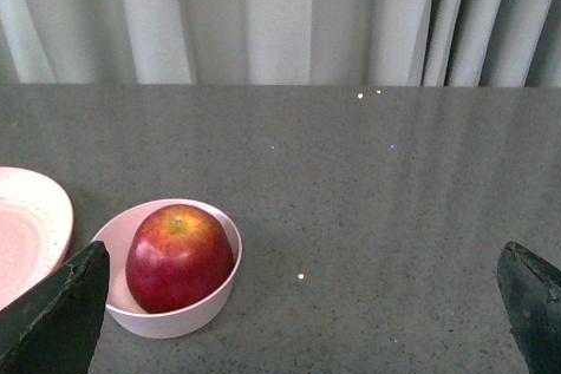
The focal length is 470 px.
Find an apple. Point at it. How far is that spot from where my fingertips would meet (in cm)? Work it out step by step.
Where the fingertips would meet: at (301, 255), depth ≈ 10.0 cm
Apple: at (178, 261), depth ≈ 33.5 cm
Forward = object depth − fingertip depth = 33.5 − 10.0 = 23.5 cm
Right of the fingertips ≈ -6.9 cm
Down from the fingertips ≈ 5.7 cm
Straight-line distance = √(forward² + right² + down²) = √(23.5² + (-6.9)² + 5.7²) = 25.1 cm
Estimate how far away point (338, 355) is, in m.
0.34
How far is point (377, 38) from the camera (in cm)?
68.3
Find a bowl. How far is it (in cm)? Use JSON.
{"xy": [176, 323], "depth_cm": 33.7}
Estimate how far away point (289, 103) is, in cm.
69.1
